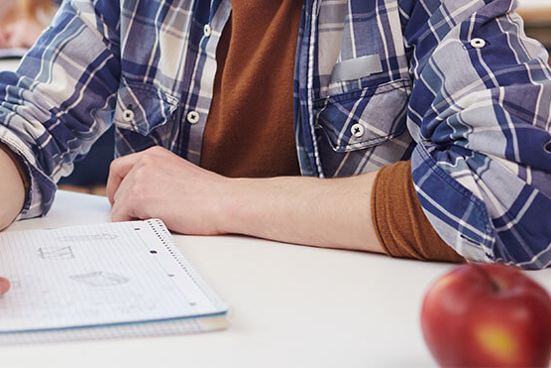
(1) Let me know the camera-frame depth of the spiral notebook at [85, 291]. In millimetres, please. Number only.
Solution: 812
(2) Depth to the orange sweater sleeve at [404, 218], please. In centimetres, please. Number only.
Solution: 91.2
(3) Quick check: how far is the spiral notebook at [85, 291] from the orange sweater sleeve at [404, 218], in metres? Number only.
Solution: 0.250
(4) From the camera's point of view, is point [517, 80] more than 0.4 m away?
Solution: yes
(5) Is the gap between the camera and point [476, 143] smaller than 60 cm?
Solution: no
